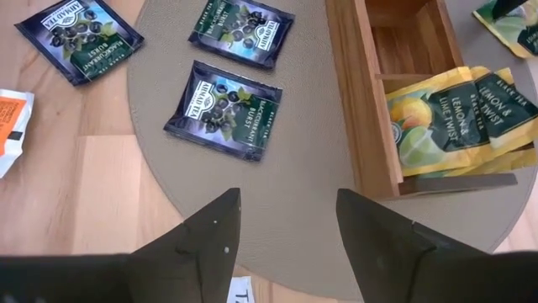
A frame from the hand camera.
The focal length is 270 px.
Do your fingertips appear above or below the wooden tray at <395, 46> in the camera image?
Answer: Below.
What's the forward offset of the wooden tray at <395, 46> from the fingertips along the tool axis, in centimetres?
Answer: Around 17.1 centimetres.
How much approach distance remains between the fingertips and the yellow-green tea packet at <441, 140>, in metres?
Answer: Around 0.072 metres.
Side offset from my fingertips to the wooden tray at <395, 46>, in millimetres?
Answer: 106 millimetres right.
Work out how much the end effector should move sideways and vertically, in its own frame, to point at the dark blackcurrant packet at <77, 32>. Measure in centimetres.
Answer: 16.1 centimetres left; 6.9 centimetres up.
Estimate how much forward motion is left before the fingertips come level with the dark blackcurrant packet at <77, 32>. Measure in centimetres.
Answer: Around 13.8 centimetres.
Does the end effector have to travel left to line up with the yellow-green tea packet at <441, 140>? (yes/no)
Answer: No.
